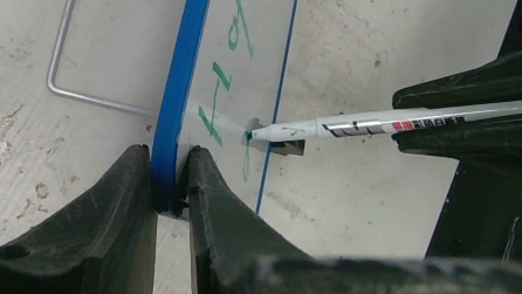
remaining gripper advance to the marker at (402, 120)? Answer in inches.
2.1in
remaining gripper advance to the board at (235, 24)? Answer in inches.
1.9in
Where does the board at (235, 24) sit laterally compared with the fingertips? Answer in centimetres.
2.1cm right
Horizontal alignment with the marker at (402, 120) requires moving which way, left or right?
Right
